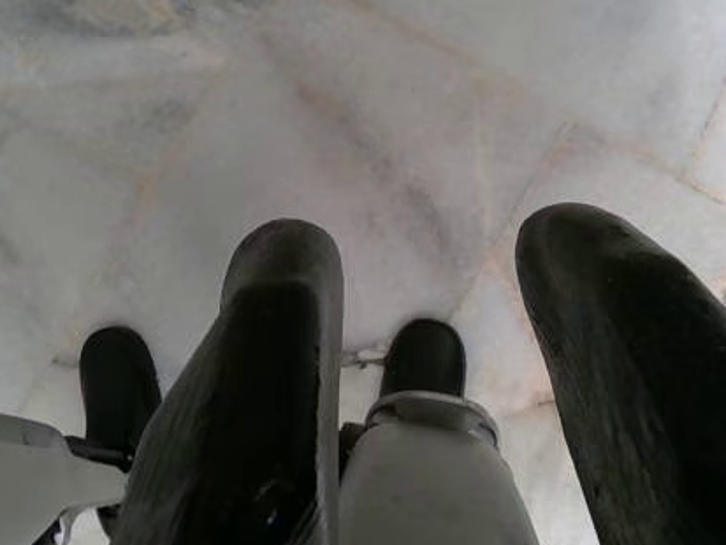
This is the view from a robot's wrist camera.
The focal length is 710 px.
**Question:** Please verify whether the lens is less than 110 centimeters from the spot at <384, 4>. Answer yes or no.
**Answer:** Yes.

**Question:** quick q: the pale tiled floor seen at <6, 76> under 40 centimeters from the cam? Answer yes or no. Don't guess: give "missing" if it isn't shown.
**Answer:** No.

